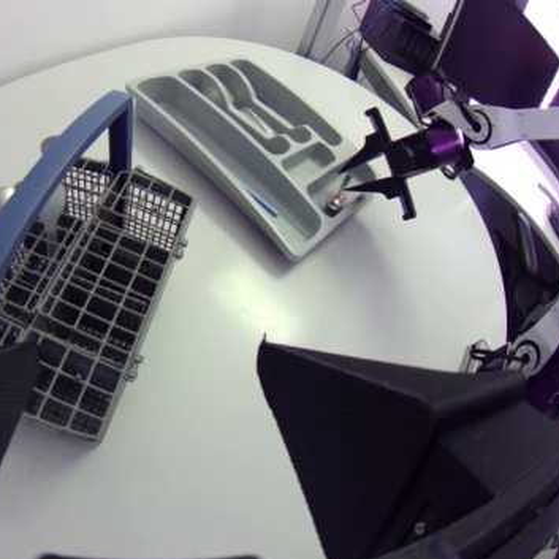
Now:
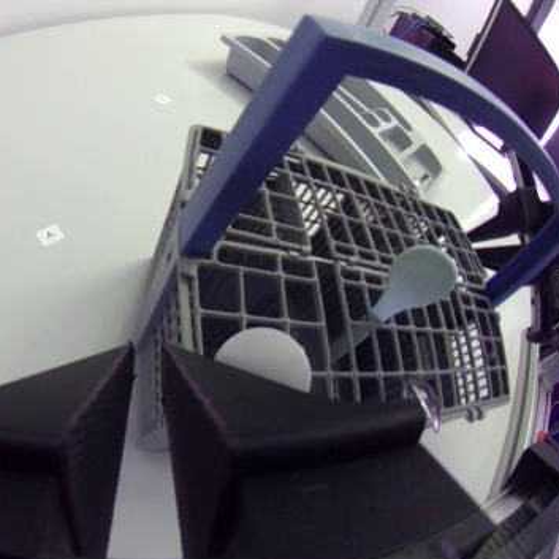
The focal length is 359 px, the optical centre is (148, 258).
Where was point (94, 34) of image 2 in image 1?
[23, 94]
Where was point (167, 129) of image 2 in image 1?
hidden
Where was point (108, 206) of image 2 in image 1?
hidden
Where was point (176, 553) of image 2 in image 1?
[29, 515]
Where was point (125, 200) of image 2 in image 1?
hidden
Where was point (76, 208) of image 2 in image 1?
out of view
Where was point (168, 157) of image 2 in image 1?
hidden
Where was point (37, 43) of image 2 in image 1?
out of view
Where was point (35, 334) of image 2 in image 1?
out of view
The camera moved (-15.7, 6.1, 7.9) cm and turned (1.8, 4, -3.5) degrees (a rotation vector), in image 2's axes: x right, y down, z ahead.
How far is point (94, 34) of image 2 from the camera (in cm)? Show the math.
Same point in image 1: (23, 94)
Lens distortion: too large to triangulate
Estimated depth ≈ 47.2 cm
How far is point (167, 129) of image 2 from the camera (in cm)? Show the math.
Same point in image 1: hidden, so can't triangulate
Estimated depth ≈ 36.2 cm
